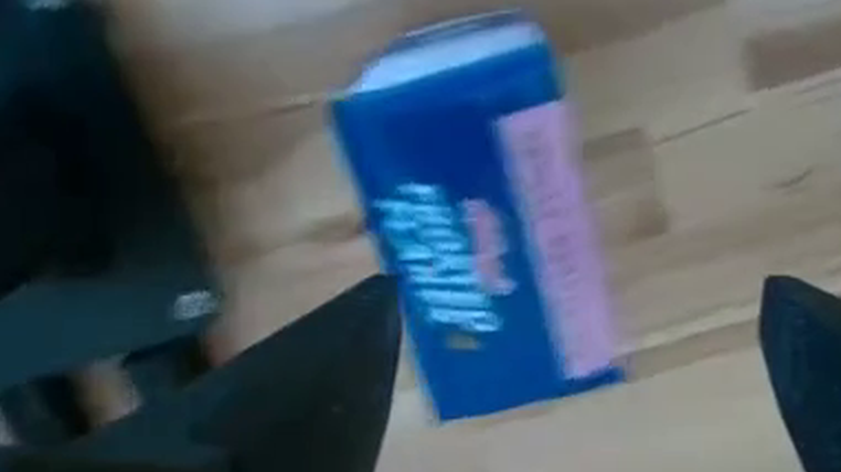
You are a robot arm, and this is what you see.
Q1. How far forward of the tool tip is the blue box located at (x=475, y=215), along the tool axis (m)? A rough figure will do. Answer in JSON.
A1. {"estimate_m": 0.03}

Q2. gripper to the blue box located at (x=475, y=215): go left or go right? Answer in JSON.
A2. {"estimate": "left"}

